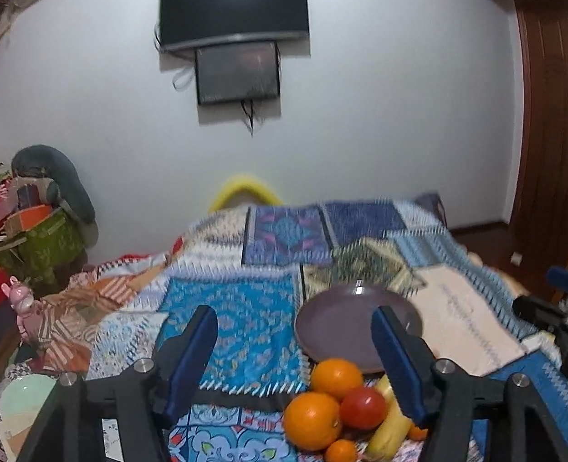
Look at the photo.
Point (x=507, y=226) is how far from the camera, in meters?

1.83

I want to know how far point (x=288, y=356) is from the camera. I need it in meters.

0.35

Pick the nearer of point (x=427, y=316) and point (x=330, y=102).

point (x=427, y=316)

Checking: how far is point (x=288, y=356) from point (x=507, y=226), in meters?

2.40

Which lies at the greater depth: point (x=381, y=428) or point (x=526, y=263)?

point (x=526, y=263)

